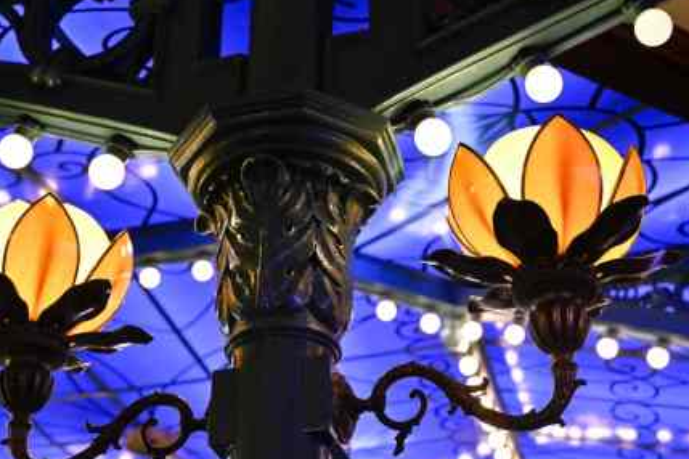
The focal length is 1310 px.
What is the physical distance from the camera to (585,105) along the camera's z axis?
535 cm

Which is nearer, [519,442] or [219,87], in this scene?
[219,87]

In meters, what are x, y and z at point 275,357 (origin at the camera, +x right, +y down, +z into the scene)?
(-0.11, 0.21, 2.13)

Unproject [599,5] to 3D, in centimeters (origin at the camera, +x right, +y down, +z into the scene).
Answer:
(44, -39, 228)

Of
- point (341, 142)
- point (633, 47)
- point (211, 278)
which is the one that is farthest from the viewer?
point (211, 278)

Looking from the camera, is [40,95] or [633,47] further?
[633,47]

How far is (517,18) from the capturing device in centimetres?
232

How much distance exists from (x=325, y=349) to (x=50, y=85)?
0.81 m

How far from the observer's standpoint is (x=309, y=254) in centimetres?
220

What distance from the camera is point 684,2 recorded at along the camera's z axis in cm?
419

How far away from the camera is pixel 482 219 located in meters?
2.22

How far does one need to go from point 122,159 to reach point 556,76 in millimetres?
856

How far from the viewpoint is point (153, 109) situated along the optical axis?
2.50 metres

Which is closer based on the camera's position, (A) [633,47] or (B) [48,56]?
(B) [48,56]

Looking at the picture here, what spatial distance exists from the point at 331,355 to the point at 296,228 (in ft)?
0.73

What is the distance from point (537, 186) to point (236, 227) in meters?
0.51

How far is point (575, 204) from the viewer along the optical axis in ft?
7.11

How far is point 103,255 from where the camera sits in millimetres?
2429

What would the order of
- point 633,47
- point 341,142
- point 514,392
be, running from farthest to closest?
point 514,392
point 633,47
point 341,142

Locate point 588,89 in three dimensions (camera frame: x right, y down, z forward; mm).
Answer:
(959, -552, 5159)

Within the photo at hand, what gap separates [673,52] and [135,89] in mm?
2442

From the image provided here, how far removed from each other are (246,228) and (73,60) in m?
0.62

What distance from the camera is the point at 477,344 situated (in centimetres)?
754
